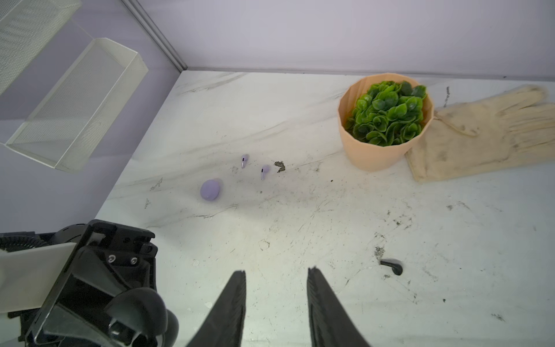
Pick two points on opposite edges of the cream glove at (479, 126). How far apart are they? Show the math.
True size ≈ 13.5 cm
Edge pixels: (475, 101), (487, 172)
Size in the image = √((487 - 475)² + (172 - 101)²) = 72 px
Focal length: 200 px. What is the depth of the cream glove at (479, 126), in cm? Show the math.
Depth = focal length · true size / size in the image = 200 · 13.5 / 72 = 37.5 cm
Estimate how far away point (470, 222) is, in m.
0.319
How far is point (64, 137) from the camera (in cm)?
51.2
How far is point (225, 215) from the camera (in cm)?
46.0
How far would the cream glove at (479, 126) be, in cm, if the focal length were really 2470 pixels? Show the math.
Depth = focal length · true size / size in the image = 2470 · 13.5 / 72 = 463.1 cm
